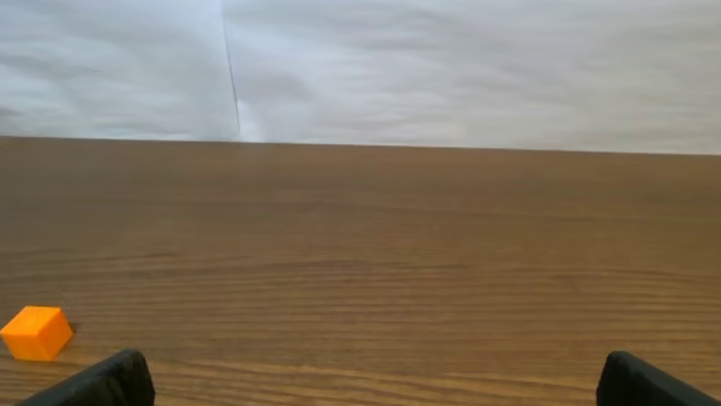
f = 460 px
Width-wise, the orange cube comes in at 4 centimeters.
From the viewpoint of this photo, the orange cube is 31 centimeters away.
